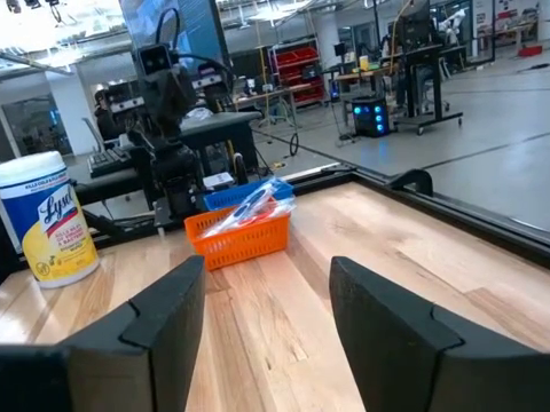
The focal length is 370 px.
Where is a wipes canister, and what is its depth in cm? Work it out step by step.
Position in the image: (32, 184)
Edges: (23, 157), (69, 283)
Apparent span = √((69 - 23)² + (283 - 157)²) = 134 px
Actual span ≈ 21.1 cm
Depth = focal length · actual span / apparent span = 370 · 21.1 / 134 = 58.3 cm
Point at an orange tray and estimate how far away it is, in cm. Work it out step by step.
Position in the image: (259, 239)
Edges: (193, 245), (289, 218)
Apparent span = √((289 - 193)² + (245 - 218)²) = 100 px
Actual span ≈ 13.9 cm
Depth = focal length · actual span / apparent span = 370 · 13.9 / 100 = 51.4 cm
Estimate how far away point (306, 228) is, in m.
0.61
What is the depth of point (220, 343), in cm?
38.6
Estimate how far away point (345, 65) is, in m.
5.16
